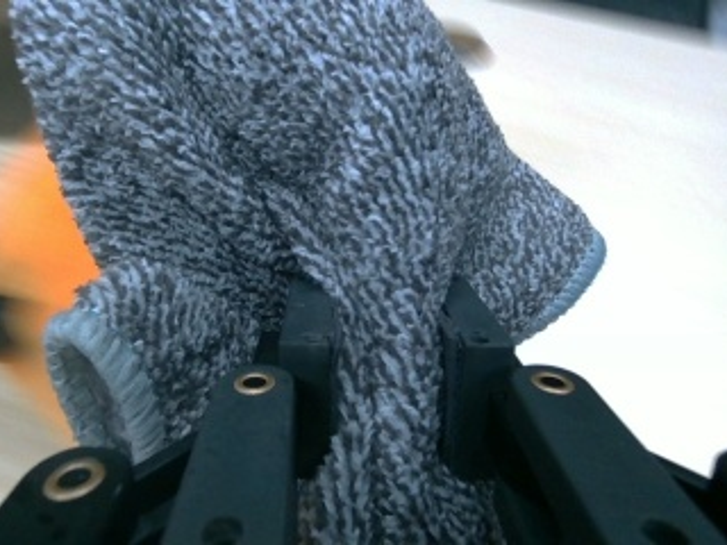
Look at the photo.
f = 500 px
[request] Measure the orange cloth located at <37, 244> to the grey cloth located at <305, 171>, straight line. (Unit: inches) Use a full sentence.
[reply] In the real scene, the orange cloth located at <37, 244> and the grey cloth located at <305, 171> are separated by 4.2 in, point to point.
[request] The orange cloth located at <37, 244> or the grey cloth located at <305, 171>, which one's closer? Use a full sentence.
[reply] When the grey cloth located at <305, 171> and the orange cloth located at <37, 244> are compared by distance to the camera, the closer is the grey cloth.
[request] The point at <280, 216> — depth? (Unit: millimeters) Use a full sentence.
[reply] The estimated depth of the point at <280, 216> from the camera is 86 mm.
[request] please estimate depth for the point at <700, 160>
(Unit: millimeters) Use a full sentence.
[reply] From the viewpoint of this photo, the point at <700, 160> is 313 mm away.
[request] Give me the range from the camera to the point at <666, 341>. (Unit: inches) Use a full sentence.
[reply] The point at <666, 341> lies at roughly 9.3 in from the camera.
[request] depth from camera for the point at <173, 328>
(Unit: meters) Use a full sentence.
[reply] The point at <173, 328> is at a depth of 0.082 m.
